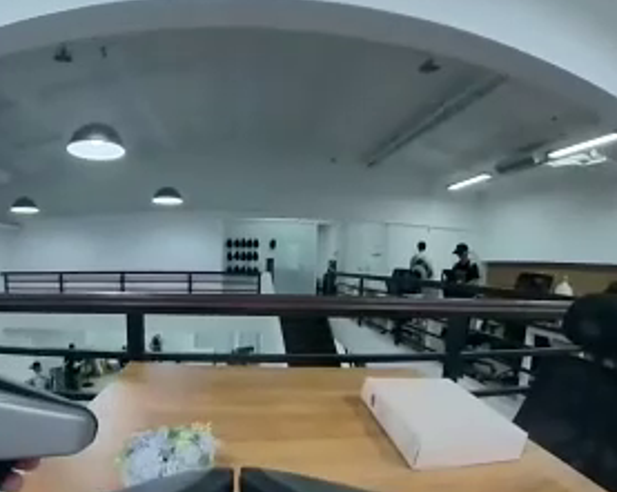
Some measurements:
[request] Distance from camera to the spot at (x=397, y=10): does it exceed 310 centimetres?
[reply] No
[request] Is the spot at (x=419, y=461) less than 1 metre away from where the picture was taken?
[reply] Yes
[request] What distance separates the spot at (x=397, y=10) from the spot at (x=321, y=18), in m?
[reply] 0.313 metres
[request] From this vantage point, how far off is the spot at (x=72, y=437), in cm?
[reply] 13.1 centimetres
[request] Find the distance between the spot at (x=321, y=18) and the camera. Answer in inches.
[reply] 53.5 inches
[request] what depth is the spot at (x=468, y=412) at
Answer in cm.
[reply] 65.4 centimetres
